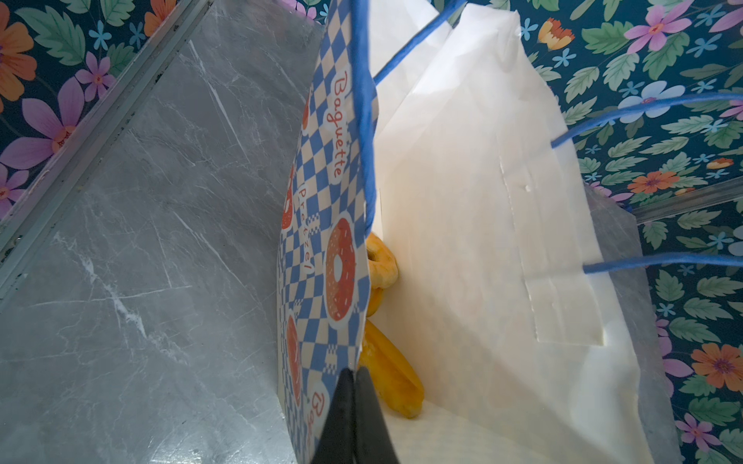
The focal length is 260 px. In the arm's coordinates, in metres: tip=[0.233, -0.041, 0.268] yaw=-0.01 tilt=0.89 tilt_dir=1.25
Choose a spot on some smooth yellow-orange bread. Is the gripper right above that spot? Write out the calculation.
Smooth yellow-orange bread: at (383, 265)
Where the gripper would land: (282, 353)
Error right in the image ~ 0.096 m
Error up in the image ~ 0.090 m
Image right, in the arm's axes = (cos(yaw), sin(yaw)) = (cos(-0.01), sin(-0.01)) = (1.000, -0.010)
Image up, in the arm's axes = (-sin(yaw), cos(yaw)) = (0.010, 1.000)
Move = error right * image right + error up * image up = 0.096 * (1.000, -0.010) + 0.090 * (0.010, 1.000) = (0.097, 0.089) m
New position = tip + move = (0.233, -0.041) + (0.097, 0.089) = (0.330, 0.048) m
Length of the move = sqrt(0.097**2 + 0.089**2) = 0.132 m
Lined up (within 0.02 m)? 0.132 >= 0.02, so no
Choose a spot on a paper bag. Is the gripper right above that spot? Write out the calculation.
Paper bag: at (504, 226)
Where the gripper would land: (282, 353)
Error right in the image ~ 0.127 m
Error up in the image ~ 0.085 m
Image right, in the arm's axes = (cos(yaw), sin(yaw)) = (cos(-0.01), sin(-0.01)) = (1.000, -0.010)
Image up, in the arm's axes = (-sin(yaw), cos(yaw)) = (0.010, 1.000)
Move = error right * image right + error up * image up = 0.127 * (1.000, -0.010) + 0.085 * (0.010, 1.000) = (0.128, 0.084) m
New position = tip + move = (0.233, -0.041) + (0.128, 0.084) = (0.361, 0.043) m
Length of the move = sqrt(0.128**2 + 0.084**2) = 0.153 m
Lined up (within 0.02 m)? 0.153 >= 0.02, so no
